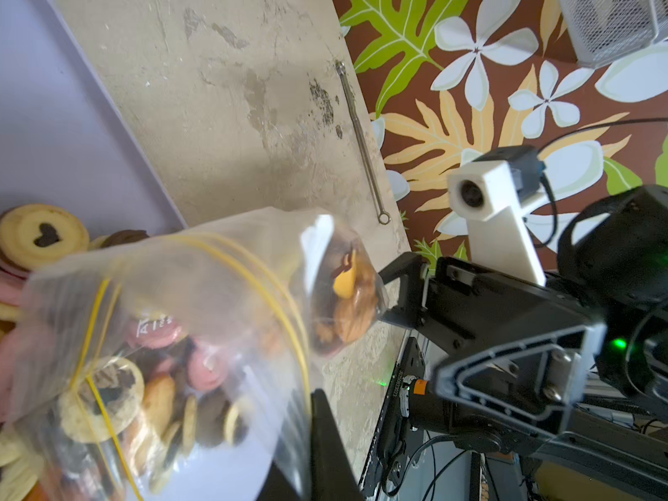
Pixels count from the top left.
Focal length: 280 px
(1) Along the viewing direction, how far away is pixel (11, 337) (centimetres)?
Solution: 8.6 centimetres
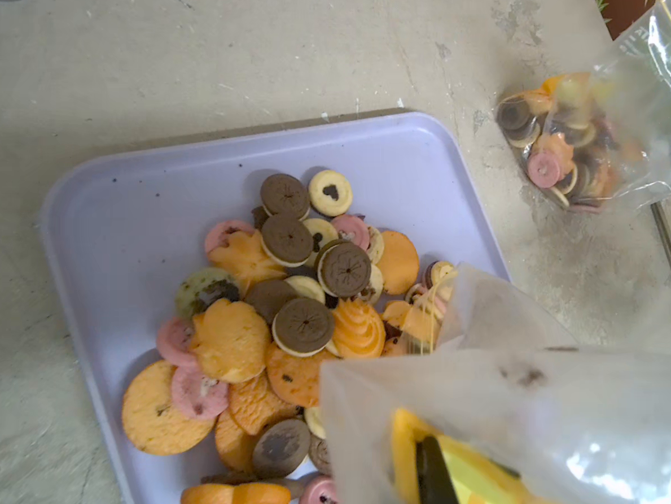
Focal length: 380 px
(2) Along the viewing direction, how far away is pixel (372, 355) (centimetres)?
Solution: 21.7 centimetres
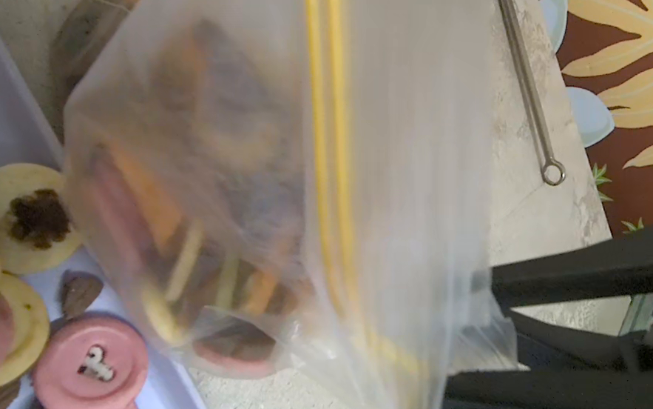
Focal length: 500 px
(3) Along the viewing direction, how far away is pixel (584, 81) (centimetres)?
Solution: 50.6 centimetres
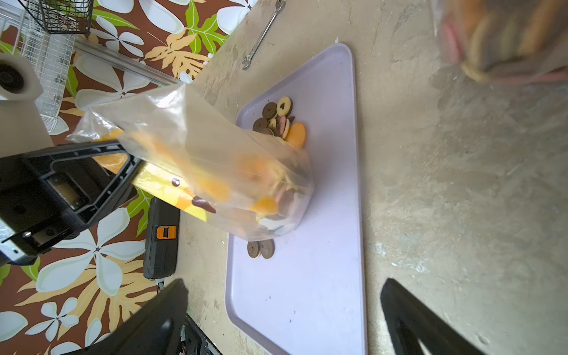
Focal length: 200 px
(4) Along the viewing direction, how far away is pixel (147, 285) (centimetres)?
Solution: 71.2 centimetres
